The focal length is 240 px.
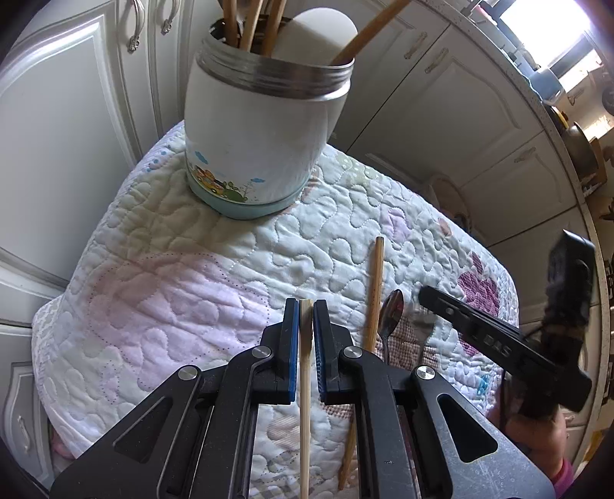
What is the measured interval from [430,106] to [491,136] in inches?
9.51

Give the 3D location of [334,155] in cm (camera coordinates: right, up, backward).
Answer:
(3.3, 10.1, -23.3)

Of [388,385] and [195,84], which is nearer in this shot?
[388,385]

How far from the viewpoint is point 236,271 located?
166 millimetres

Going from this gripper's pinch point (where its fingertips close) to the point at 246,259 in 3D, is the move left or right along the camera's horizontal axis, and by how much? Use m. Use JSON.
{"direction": "left", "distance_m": 0.042}

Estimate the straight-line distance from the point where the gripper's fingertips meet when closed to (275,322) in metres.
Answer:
0.04

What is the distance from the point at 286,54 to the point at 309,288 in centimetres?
16.7

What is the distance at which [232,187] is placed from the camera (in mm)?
143

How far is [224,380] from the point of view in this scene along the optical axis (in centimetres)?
6.4

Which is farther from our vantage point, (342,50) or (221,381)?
(342,50)

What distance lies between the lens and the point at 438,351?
0.674 ft

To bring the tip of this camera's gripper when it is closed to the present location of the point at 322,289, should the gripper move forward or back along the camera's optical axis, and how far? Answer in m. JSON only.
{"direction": "forward", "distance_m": 0.053}

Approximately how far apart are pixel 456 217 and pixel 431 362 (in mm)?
804

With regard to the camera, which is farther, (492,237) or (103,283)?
(492,237)

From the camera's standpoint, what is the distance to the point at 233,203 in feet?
0.52

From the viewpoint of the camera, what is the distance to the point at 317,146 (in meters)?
0.14

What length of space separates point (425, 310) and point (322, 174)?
6.72 inches

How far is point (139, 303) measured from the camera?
0.13 m

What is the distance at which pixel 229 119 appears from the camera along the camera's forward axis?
3.79 inches

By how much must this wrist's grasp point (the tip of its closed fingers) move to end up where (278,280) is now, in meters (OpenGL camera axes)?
(-0.018, 0.013, -0.044)

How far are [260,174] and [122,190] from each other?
0.426 ft

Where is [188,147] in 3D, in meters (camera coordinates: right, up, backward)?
(-0.074, 0.067, -0.129)

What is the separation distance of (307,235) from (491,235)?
1206mm

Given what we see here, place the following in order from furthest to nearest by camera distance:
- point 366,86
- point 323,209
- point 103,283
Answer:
point 366,86 → point 323,209 → point 103,283

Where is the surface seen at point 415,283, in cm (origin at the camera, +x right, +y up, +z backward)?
(11.2, -3.3, -21.8)

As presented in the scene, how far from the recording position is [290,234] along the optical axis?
18.9cm

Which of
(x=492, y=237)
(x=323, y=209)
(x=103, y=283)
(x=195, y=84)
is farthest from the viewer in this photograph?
(x=492, y=237)
